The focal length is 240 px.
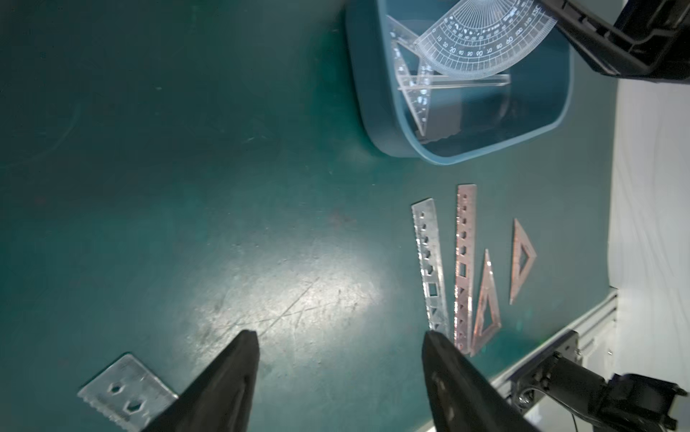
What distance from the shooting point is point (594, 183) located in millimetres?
456

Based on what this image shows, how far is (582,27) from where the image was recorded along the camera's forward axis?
154 millimetres

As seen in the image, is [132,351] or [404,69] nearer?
[132,351]

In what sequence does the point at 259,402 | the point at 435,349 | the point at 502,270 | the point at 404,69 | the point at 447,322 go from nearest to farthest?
the point at 435,349, the point at 259,402, the point at 404,69, the point at 447,322, the point at 502,270

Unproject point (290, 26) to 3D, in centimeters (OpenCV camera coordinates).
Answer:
(-4.0, -13.4, 18.8)

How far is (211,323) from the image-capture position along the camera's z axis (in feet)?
0.59

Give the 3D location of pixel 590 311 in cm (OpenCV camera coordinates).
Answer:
(51.3, 19.7, 49.7)

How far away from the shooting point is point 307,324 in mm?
216

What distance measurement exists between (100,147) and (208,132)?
0.196 feet

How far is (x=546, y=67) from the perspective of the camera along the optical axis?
26.9 centimetres

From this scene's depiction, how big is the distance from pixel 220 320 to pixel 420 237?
204 mm

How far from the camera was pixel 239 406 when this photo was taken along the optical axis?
82mm

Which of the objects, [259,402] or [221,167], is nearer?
[221,167]

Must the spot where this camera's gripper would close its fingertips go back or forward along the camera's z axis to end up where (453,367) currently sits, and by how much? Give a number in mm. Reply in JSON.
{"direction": "back", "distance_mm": 22}

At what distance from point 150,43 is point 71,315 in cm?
16.4

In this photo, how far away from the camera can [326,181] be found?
213 millimetres

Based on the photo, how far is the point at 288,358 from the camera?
21.0cm

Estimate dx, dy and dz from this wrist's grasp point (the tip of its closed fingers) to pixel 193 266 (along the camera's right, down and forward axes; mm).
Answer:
(-106, -13, 77)

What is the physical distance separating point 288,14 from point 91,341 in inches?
9.85

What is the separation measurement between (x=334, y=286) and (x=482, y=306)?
0.765 feet

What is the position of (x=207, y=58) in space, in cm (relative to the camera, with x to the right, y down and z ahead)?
(-9.3, -9.7, 16.6)

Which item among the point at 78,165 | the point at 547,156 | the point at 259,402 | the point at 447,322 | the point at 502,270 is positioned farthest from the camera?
the point at 547,156

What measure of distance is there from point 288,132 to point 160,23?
9.8 cm

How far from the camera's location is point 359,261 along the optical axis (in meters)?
0.23

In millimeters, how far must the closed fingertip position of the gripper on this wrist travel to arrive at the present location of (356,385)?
191

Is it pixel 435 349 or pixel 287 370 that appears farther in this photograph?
pixel 287 370

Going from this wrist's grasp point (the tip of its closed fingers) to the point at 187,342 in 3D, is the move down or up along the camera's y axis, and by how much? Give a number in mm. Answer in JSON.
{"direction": "down", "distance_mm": 39}
